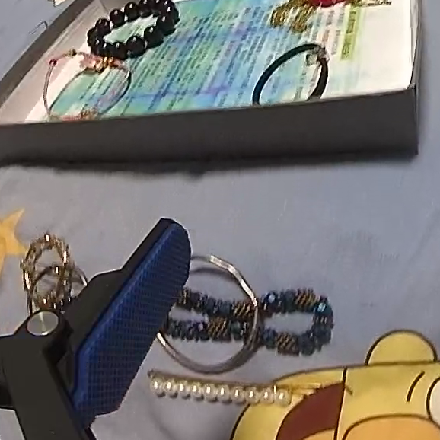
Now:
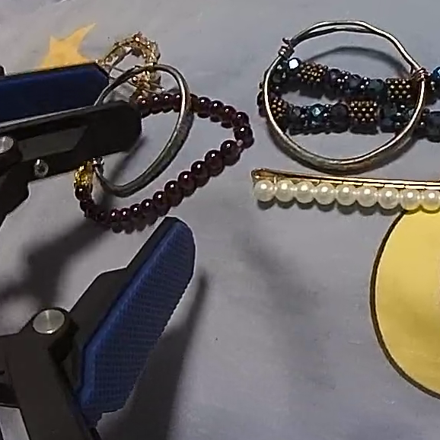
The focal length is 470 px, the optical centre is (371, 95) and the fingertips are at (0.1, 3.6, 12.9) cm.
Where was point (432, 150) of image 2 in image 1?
[269, 355]
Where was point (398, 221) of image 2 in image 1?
[246, 410]
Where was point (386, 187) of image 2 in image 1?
[235, 387]
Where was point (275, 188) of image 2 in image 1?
[163, 386]
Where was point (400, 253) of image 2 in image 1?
[246, 432]
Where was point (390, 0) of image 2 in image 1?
[241, 220]
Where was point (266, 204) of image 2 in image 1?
[160, 395]
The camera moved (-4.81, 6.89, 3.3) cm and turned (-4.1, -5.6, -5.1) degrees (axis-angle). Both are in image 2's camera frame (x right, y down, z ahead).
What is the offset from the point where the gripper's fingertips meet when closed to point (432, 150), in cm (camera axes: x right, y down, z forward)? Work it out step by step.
Same point in image 1: (269, 355)
Lens distortion: too large to triangulate
Depth ≈ 13.1 cm
Right of the camera = (x − centre x) × depth / focal length = (432 − 371) × 13.1 / 470 = 1.7 cm
Down from the camera = (y − centre y) × depth / focal length = (150 − 95) × 13.1 / 470 = 1.5 cm
From the fingertips = (right, down, depth) − fingertips = (1.7, 1.5, 13.1) − (0.1, 3.6, 12.9) = (1.6, -2.1, 0.2) cm
Between the fingers? no
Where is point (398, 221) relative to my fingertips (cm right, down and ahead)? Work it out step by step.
Same point in image 1: (246, 410)
Lens distortion: too large to triangulate
Depth ≈ 11.8 cm
Right of the camera = (x − centre x) × depth / focal length = (398 − 371) × 11.8 / 470 = 0.7 cm
Down from the camera = (y − centre y) × depth / focal length = (221 − 95) × 11.8 / 470 = 3.2 cm
From the fingertips = (right, down, depth) − fingertips = (0.7, 3.2, 11.8) − (0.1, 3.6, 12.9) = (0.6, -0.4, -1.1) cm
Between the fingers? yes
